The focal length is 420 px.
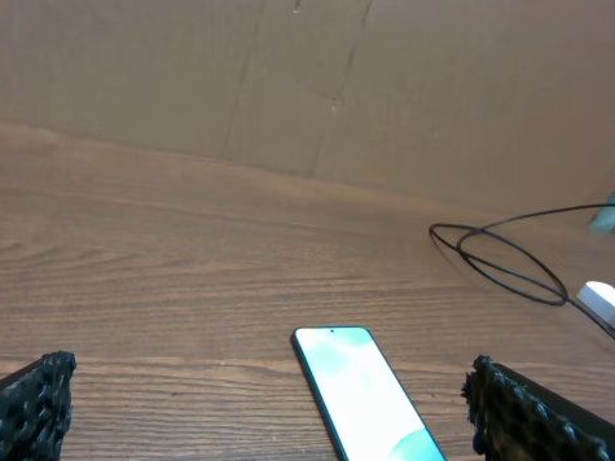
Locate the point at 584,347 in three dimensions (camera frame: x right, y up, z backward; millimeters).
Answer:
(319, -135, -507)

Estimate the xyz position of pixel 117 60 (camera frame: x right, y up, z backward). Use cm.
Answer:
(-24.1, 21.5, -51.2)

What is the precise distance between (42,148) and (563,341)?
65.3 centimetres

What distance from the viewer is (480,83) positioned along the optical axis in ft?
2.262

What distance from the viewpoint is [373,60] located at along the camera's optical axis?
0.618 m

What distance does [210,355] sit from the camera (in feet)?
1.012

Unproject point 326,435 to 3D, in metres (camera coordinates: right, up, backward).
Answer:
(0.013, -0.139, -0.286)

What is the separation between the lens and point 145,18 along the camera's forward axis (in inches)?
19.65

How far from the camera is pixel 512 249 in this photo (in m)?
0.702

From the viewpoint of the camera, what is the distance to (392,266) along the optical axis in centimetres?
51.9

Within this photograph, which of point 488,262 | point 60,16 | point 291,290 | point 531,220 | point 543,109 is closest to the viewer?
point 291,290

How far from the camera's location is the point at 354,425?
293 mm

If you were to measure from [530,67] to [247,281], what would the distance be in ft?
1.972

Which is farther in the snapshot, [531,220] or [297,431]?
[531,220]

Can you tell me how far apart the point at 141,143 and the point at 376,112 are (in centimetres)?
35.5

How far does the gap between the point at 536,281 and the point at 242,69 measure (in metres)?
0.510

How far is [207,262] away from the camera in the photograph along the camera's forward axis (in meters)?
0.402

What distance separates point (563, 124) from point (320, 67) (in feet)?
1.579

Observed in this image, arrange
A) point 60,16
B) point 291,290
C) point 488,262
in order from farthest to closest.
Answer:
point 488,262 → point 60,16 → point 291,290

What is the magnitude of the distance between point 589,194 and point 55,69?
3.262 ft

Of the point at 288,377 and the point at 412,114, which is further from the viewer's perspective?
the point at 412,114

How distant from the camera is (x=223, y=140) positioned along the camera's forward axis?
611 mm

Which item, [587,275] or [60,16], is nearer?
[60,16]
